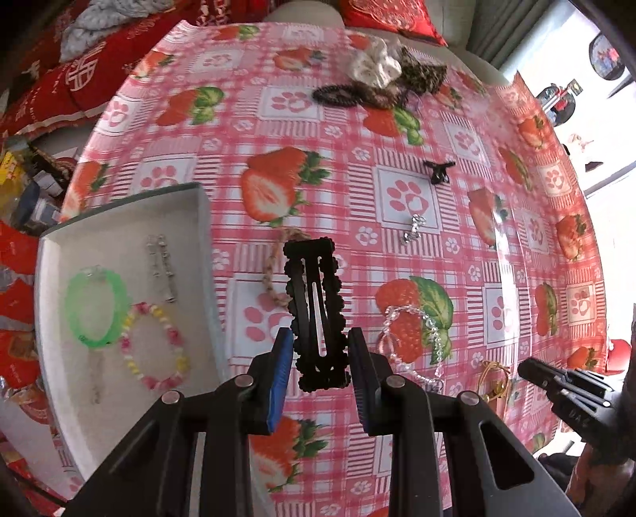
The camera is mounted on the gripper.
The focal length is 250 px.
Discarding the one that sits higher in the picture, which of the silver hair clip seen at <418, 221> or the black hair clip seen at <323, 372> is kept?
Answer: the black hair clip
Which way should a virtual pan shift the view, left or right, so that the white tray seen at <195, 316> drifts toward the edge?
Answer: right
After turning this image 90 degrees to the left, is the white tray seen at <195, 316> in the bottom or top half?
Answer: bottom
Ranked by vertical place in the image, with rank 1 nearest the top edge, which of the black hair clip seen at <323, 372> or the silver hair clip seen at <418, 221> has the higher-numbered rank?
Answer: the black hair clip
